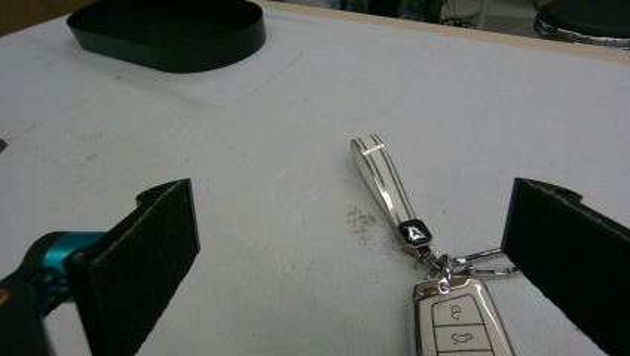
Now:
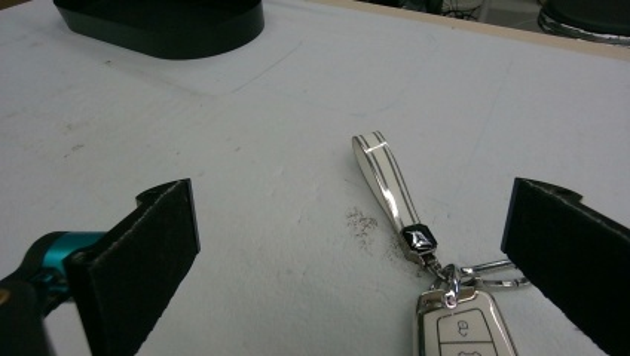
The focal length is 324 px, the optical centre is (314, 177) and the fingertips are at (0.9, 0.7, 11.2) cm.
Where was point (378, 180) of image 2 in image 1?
[375, 180]
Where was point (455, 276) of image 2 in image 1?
[447, 265]
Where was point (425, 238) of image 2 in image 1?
[421, 232]
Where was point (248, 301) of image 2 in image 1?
[256, 295]
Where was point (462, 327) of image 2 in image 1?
[455, 311]
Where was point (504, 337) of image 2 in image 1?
[494, 320]
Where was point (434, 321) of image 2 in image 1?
[429, 306]
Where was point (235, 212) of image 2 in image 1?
[241, 214]
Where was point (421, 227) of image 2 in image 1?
[417, 222]
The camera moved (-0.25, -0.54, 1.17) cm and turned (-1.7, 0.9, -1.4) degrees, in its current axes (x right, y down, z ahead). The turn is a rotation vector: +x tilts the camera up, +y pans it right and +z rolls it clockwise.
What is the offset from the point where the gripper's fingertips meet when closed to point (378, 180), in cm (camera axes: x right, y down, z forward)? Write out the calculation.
In image 1: (375, 180)
Lens distortion: small
With the camera's turn undone = (375, 180) rotated by (1.7, -0.9, 1.4) degrees = (370, 172)
Disparity in x = 370 - 378 = -8 px, too small to triangulate
Depth ~ 19.3 cm
Right of the camera = (x - centre x) * depth / focal length = (378 - 314) * 19.3 / 324 = 3.8 cm
Down from the camera = (y - centre y) * depth / focal length = (180 - 177) * 19.3 / 324 = 0.2 cm
Offset = (right, down, depth) - fingertips = (3.8, 0.2, 19.3) - (0.9, 0.7, 11.2) = (2.9, -0.5, 8.1) cm
Between the fingers? no
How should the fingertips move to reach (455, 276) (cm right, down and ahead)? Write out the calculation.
In image 1: (447, 265)
Lens distortion: small
With the camera's turn undone = (447, 265) rotated by (1.7, -0.9, 1.4) degrees = (438, 257)
Disparity in y = 257 - 276 = -19 px
Pixels from centre = 257 - 177 = 80 px
Depth = (focal length * move down - pixels from centre * move ahead) / disparity = (324 * (-0.54) - 80 * 1.17) / (-19) = (-174.96 - 93.6) / (-19) = -268.56 / (-19) = 14.1 cm
Right of the camera = (x - centre x) * depth / focal length = (455 - 314) * 14.1 / 324 = 6.1 cm
Down from the camera = (y - centre y) * depth / focal length = (276 - 177) * 14.1 / 324 = 4.3 cm
Offset = (right, down, depth) - fingertips = (6.1, 4.3, 14.1) - (0.9, 0.7, 11.2) = (5.2, 3.6, 2.9) cm
Between the fingers? no
